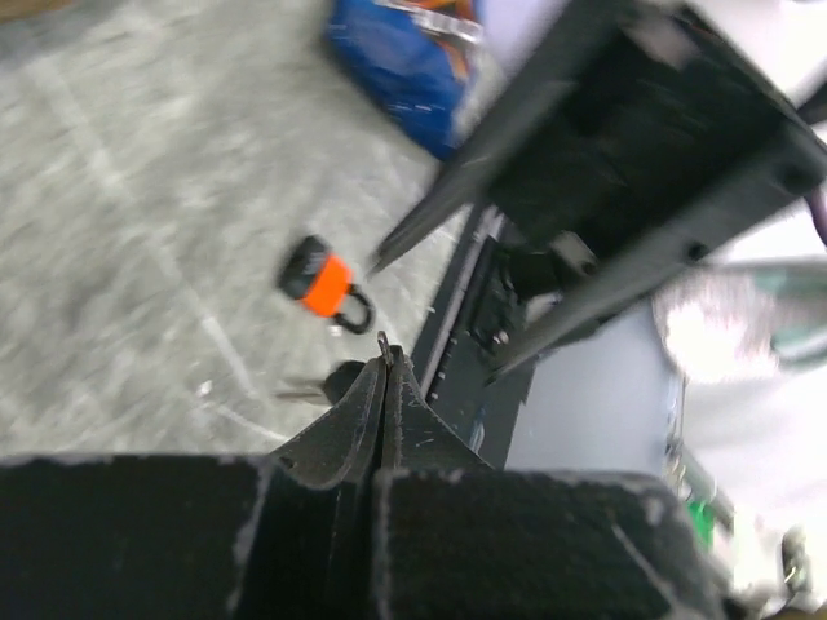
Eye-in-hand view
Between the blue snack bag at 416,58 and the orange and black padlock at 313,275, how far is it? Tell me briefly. Straight line: 224 mm.
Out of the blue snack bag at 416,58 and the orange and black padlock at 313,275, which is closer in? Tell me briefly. That's the orange and black padlock.
